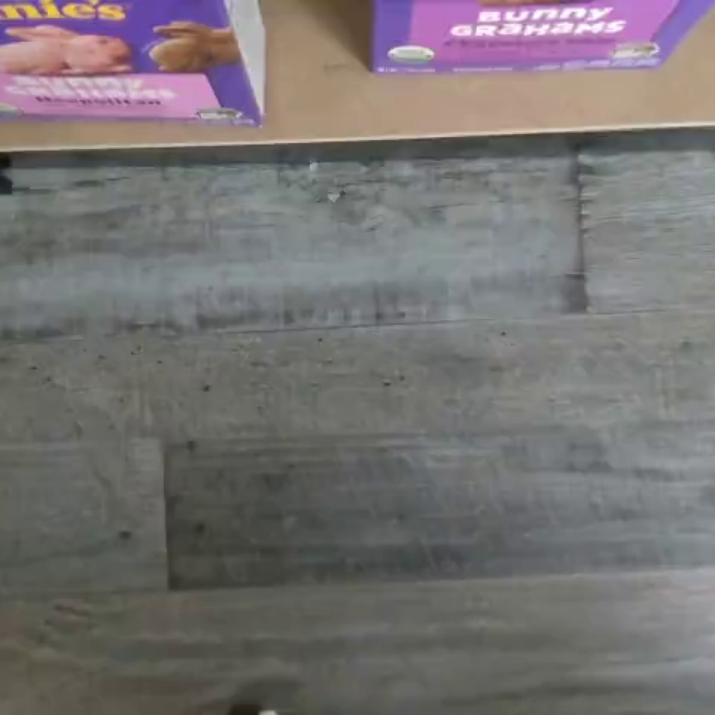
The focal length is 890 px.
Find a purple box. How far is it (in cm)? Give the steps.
Pixel: (422, 36)
Edges: (374, 36), (682, 36)
Size in pixels = 682 - 374 = 308 px
Real size ≈ 13.5 cm
Distance from the camera = focal length · real size / size in pixels = 890 · 13.5 / 308 = 39.0 cm
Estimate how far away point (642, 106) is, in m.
0.437
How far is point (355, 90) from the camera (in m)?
0.440
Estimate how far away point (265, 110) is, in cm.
44.2
